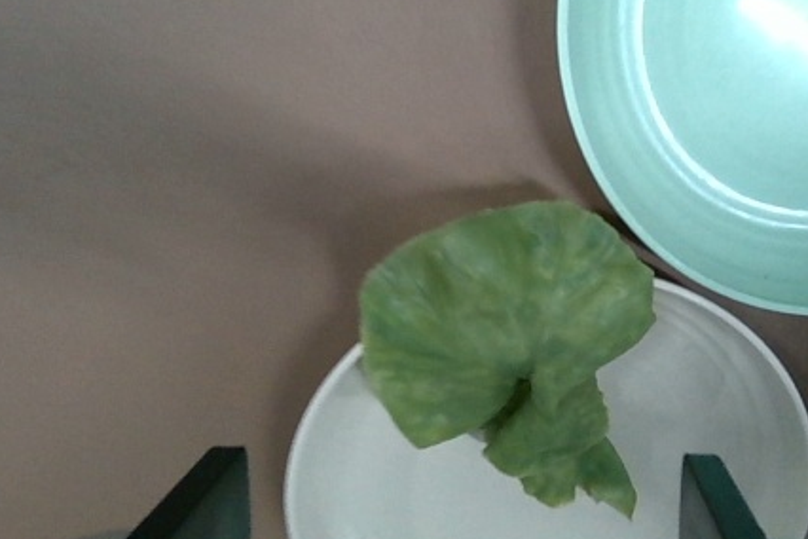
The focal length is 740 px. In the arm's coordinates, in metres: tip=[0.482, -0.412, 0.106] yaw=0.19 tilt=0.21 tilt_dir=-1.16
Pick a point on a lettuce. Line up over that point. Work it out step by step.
Lettuce: pixel (509, 336)
Spot straight below the gripper: (468, 344)
Offset right in the picture ≈ 0.014 m
Offset up in the picture ≈ 0.002 m
Picture right, in the arm's axes = (cos(yaw), sin(yaw)) = (cos(0.19), sin(0.19)) = (0.982, 0.189)
Picture up, in the arm's axes = (-sin(yaw), cos(yaw)) = (-0.189, 0.982)
Move = offset right · picture right + offset up · picture up = 0.014 · (0.982, 0.189) + 0.002 · (-0.189, 0.982) = (0.013, 0.005) m
Target = tip + move = (0.482, -0.412) + (0.013, 0.005) = (0.495, -0.407) m
Distance to move = √(0.013² + 0.005²) = 0.014 m
Lined up before the move (within 0.02 m)? 0.014 < 0.02, so yes
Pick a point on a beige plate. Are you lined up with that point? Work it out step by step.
Beige plate: pixel (716, 412)
Spot straight below the gripper: (468, 344)
Offset right in the picture ≈ 0.092 m
Offset up in the picture ≈ -0.049 m
Picture right, in the arm's axes = (cos(yaw), sin(yaw)) = (cos(0.19), sin(0.19)) = (0.982, 0.189)
Picture up, in the arm's axes = (-sin(yaw), cos(yaw)) = (-0.189, 0.982)
Move = offset right · picture right + offset up · picture up = 0.092 · (0.982, 0.189) + (-0.049) · (-0.189, 0.982) = (0.100, -0.031) m
Target = tip + move = (0.482, -0.412) + (0.100, -0.031) = (0.582, -0.443) m
Distance to move = √(0.100² + (-0.031)²) = 0.105 m
Lined up (within 0.02 m)? 0.105 ≥ 0.02, so no
